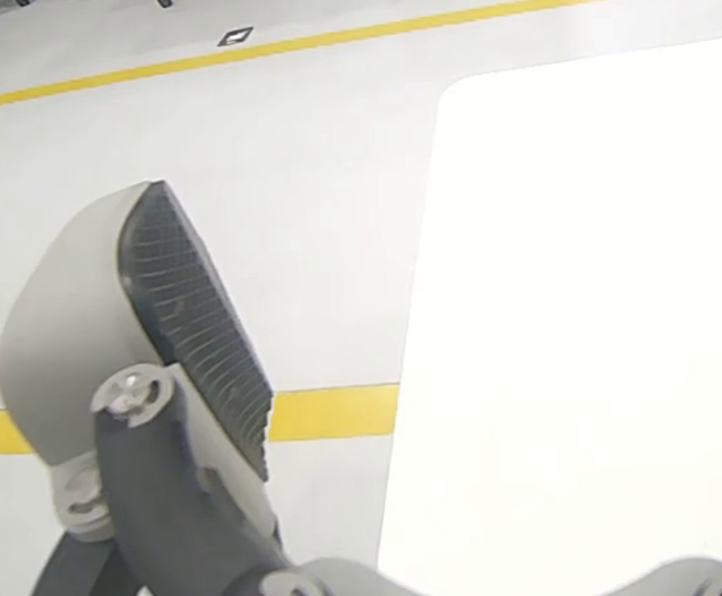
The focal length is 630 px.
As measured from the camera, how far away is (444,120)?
0.475m

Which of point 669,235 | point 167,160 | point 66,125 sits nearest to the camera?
point 669,235

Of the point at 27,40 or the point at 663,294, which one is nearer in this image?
the point at 663,294

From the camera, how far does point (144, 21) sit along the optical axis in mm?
2902

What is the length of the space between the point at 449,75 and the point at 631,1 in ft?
2.143

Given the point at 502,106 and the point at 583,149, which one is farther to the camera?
the point at 502,106

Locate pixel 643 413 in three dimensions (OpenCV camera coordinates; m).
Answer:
(0.132, 0.057, 0.287)

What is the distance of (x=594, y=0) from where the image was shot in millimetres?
1861

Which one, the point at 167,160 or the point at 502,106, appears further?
the point at 167,160

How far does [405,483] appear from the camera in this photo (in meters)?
0.317

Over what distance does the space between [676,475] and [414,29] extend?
81.75 inches

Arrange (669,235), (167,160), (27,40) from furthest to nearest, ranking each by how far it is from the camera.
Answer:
(27,40)
(167,160)
(669,235)

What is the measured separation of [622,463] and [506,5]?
2071 millimetres

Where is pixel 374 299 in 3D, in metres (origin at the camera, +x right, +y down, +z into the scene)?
(0.031, 0.004, 1.401)

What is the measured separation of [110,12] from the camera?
3119 millimetres

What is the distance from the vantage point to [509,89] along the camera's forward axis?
1.554 feet

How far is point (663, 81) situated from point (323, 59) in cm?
187.6

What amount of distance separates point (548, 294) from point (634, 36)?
168.5cm

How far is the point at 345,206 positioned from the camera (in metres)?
1.632

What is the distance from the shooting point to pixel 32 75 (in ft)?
9.475

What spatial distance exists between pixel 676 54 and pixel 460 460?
0.351 meters

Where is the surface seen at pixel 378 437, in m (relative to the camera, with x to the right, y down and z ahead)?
(0.035, 0.243, 1.178)

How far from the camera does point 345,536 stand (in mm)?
1090
